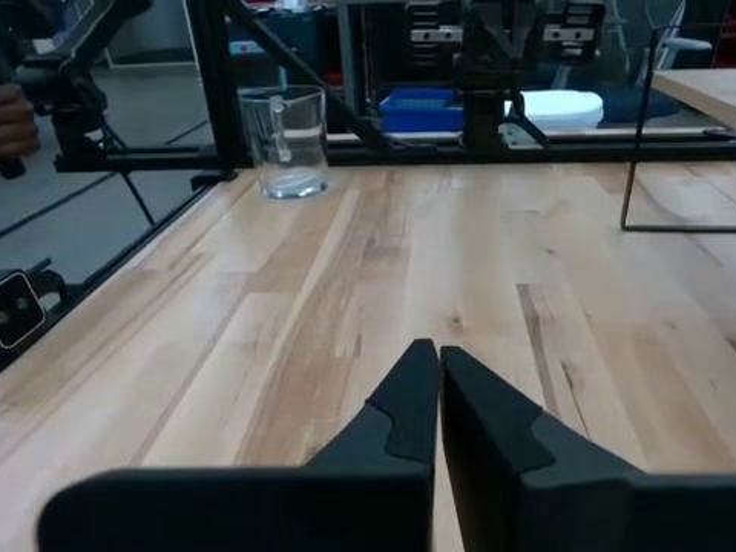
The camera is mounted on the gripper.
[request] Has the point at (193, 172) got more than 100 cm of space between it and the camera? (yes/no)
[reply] no
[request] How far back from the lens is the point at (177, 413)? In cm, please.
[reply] 30 cm
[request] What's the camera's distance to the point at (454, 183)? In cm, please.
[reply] 63 cm
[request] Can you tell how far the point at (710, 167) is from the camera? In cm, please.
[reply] 63 cm
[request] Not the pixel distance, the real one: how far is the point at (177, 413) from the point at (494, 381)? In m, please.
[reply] 0.27 m
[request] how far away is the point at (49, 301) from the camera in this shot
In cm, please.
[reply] 43 cm
